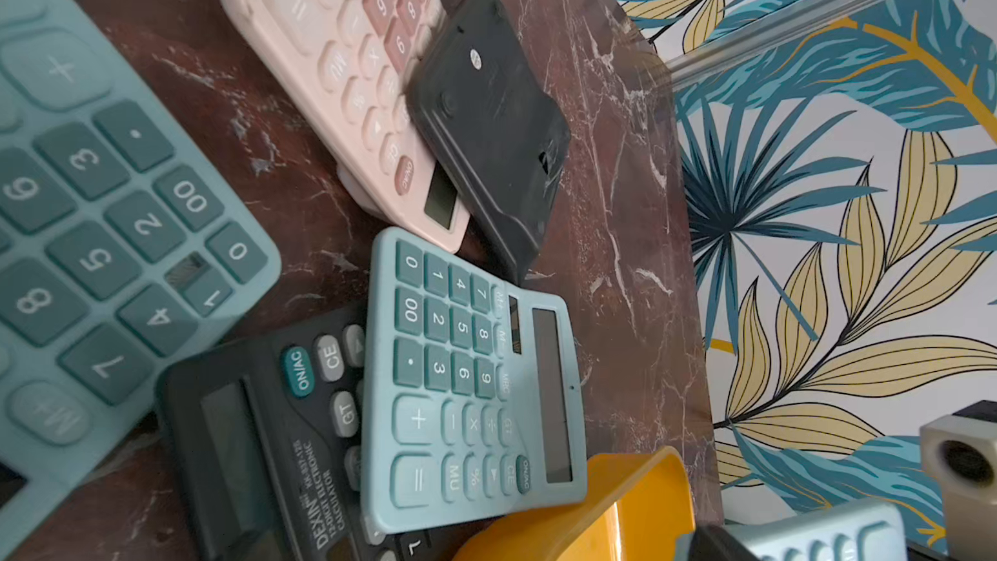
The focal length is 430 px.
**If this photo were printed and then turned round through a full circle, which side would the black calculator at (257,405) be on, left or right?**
Left

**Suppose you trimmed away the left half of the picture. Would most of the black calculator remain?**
No

